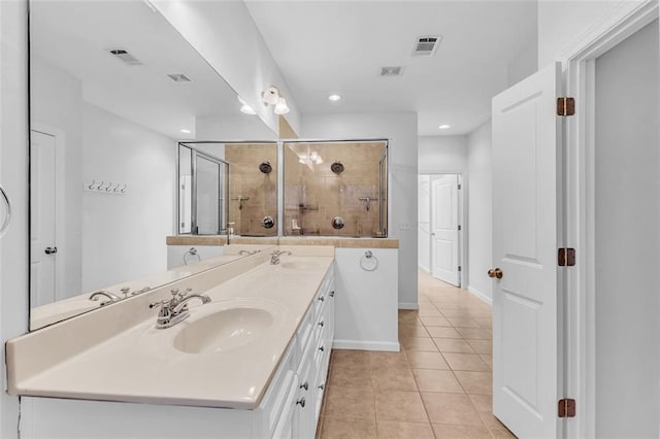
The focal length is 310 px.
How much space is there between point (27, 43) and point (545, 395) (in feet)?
7.83

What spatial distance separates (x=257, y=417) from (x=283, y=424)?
24 centimetres

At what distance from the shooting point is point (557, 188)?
152cm

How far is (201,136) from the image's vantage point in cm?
169

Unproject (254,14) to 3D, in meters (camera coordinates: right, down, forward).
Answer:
(-0.55, -1.47, 2.24)

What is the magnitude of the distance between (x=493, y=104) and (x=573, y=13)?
0.54 metres

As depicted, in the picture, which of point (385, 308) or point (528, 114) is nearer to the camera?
point (528, 114)

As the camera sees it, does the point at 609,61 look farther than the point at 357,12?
No

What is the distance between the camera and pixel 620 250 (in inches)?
57.8

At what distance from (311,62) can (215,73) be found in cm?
148

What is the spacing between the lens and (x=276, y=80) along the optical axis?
119 inches

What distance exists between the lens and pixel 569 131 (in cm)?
150

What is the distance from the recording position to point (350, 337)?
293cm

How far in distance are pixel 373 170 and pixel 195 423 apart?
3.47m

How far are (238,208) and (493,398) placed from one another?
85.9 inches

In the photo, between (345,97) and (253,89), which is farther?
(345,97)

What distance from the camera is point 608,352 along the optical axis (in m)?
1.49

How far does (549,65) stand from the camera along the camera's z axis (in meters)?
1.61

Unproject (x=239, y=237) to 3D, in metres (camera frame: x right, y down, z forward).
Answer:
(-0.67, 0.13, 2.31)

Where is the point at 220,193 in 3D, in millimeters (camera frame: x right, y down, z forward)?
(-735, -176, 2076)

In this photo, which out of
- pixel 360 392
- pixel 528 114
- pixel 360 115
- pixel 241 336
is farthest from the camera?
pixel 360 115

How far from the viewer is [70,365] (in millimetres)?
796

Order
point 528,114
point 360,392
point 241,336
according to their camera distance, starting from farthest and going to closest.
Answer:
point 360,392 > point 528,114 > point 241,336
